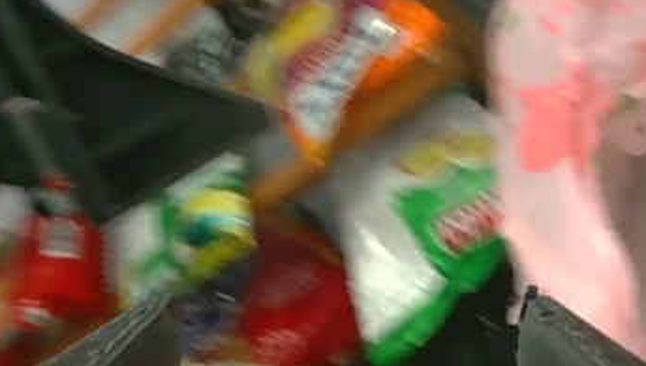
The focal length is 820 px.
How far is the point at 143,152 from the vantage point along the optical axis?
1.011 ft

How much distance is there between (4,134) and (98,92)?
0.129ft

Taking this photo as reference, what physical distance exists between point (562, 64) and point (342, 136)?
0.22 meters

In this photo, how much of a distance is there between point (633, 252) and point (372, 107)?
20.1cm

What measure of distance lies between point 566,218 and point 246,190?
30.8 centimetres

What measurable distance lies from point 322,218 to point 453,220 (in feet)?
0.61

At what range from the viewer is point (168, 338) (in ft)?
0.47

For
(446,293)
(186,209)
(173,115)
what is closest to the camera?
(173,115)

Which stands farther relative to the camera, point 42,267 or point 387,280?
point 42,267

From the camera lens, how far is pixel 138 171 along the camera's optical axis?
1.012 feet

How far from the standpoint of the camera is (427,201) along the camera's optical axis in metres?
0.56

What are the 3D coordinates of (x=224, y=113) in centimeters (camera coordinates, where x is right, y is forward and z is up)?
(-3.8, 32.2, 2.7)

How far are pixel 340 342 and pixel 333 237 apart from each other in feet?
0.34

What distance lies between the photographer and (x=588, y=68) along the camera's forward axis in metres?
0.37

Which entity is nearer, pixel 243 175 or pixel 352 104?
pixel 352 104

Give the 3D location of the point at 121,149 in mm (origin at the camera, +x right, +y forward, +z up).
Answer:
(-74, 302, 12)

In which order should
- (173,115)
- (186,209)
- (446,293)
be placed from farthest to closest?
1. (186,209)
2. (446,293)
3. (173,115)

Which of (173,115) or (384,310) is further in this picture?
(384,310)

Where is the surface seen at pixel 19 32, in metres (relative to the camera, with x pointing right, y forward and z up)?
(-0.101, 0.276, 0.050)

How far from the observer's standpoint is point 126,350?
0.12 m

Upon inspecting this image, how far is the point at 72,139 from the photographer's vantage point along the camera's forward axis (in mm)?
286

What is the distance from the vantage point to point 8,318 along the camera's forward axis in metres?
0.64

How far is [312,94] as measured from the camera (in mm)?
570
